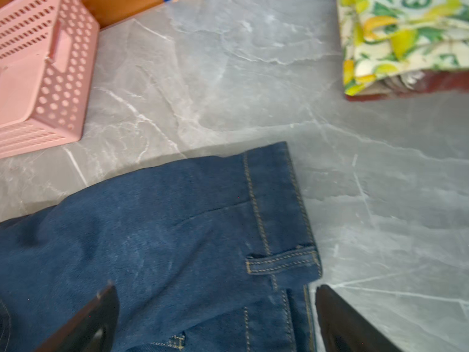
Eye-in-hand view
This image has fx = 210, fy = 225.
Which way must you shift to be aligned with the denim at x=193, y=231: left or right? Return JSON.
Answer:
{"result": "left"}
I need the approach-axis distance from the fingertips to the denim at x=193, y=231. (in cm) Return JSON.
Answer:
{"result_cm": 11.6}
